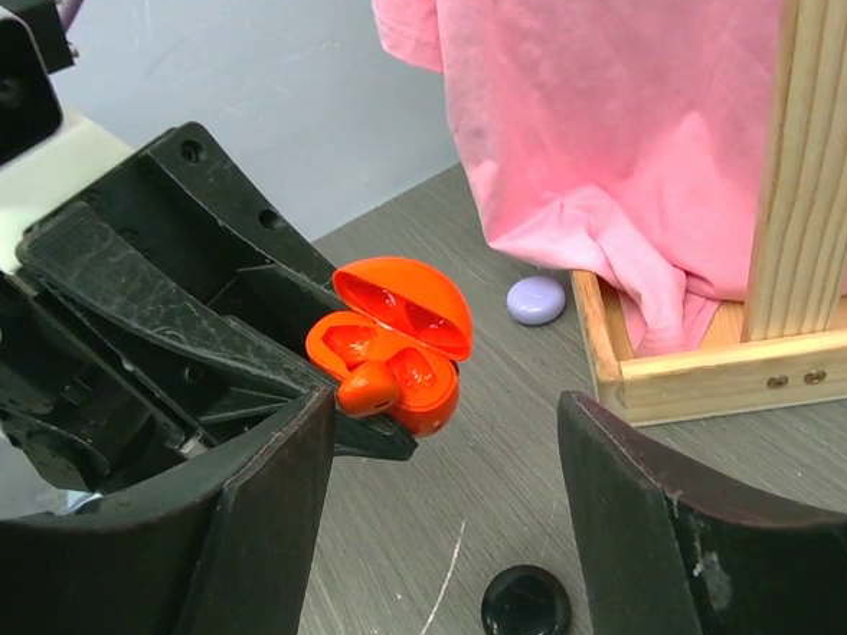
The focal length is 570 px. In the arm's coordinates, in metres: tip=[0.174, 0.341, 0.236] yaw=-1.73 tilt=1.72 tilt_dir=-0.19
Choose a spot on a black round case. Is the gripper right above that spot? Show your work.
Black round case: at (526, 614)
Spot straight below the gripper: (449, 413)
Error right in the picture ≈ -0.008 m, ignoring height (the point only appears right of the landing spot because of the viewpoint)
Error up in the picture ≈ 0.026 m, ignoring height (the point only appears below the landing spot because of the viewpoint)
Picture right, in the arm's axes = (cos(yaw), sin(yaw)) = (cos(-1.73), sin(-1.73)) = (-0.159, -0.987)
Picture up, in the arm's axes = (-sin(yaw), cos(yaw)) = (0.987, -0.159)
Move = error right × picture right + error up × picture up = -0.008 × (-0.159, -0.987) + 0.026 × (0.987, -0.159) = (0.027, 0.004) m
Goal = tip + move = (0.174, 0.341) + (0.027, 0.004) = (0.201, 0.345) m
Length of the move = √(0.027² + 0.004²) = 0.027 m
Lined up (within 0.02 m)? 0.027 ≥ 0.02, so no
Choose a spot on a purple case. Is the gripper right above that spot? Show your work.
Purple case: at (536, 300)
Spot straight below the gripper: (449, 413)
Error right in the picture ≈ 0.025 m
Error up in the picture ≈ 0.267 m
Picture right, in the arm's axes = (cos(yaw), sin(yaw)) = (cos(-1.73), sin(-1.73)) = (-0.159, -0.987)
Picture up, in the arm's axes = (-sin(yaw), cos(yaw)) = (0.987, -0.159)
Move = error right × picture right + error up × picture up = 0.025 × (-0.159, -0.987) + 0.267 × (0.987, -0.159) = (0.260, -0.067) m
Goal = tip + move = (0.174, 0.341) + (0.260, -0.067) = (0.434, 0.274) m
Length of the move = √(0.260² + (-0.067)²) = 0.268 m
Lined up (within 0.02 m)? 0.268 ≥ 0.02, so no
